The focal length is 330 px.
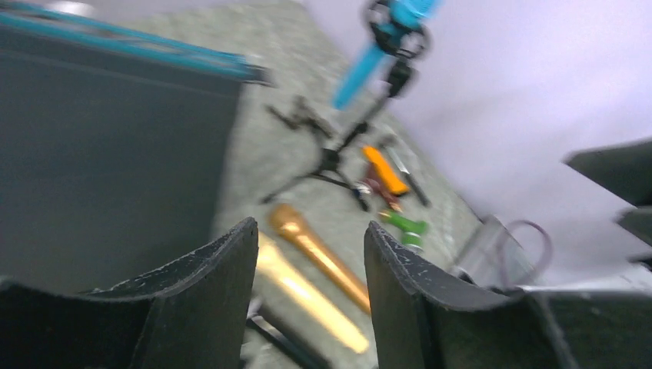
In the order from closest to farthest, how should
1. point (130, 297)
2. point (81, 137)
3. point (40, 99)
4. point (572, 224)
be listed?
point (130, 297) → point (40, 99) → point (81, 137) → point (572, 224)

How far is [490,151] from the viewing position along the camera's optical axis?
67.5 centimetres

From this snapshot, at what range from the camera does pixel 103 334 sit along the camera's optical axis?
4.9cm

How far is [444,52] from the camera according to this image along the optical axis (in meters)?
0.645

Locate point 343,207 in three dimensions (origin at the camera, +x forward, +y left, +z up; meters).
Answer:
(0.591, -0.032, -0.038)

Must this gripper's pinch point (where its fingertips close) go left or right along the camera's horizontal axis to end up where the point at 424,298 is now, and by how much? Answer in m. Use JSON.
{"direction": "right", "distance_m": 0.026}

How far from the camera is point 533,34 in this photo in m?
0.533

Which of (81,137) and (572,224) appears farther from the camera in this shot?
(572,224)

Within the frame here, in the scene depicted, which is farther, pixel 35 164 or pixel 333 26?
pixel 333 26

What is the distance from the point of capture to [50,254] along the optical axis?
300 millimetres

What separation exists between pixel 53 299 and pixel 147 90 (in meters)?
0.234

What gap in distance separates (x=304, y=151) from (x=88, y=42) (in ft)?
1.363

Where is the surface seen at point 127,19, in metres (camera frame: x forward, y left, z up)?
(0.571, 0.345, 0.291)

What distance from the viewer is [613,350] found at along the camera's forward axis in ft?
0.100

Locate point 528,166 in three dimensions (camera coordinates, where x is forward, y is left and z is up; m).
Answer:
(0.637, -0.393, 0.039)

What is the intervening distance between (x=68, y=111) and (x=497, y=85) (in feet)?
2.095

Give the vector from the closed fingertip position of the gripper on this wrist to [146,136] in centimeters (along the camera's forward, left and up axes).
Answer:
(10.9, 13.4, 5.7)

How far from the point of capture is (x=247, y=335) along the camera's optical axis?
1.434 ft

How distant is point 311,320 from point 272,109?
37.0 cm

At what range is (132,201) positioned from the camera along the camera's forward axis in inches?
11.46

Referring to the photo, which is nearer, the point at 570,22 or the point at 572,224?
the point at 570,22

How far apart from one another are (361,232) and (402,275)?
0.507 m

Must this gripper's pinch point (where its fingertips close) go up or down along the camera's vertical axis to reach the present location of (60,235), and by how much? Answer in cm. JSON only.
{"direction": "down", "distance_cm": 2.6}

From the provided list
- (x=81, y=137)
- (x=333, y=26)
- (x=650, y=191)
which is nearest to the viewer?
(x=81, y=137)

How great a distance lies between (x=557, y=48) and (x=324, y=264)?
19.68 inches

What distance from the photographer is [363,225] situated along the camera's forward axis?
59.3cm

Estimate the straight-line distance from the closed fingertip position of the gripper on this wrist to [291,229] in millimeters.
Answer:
344
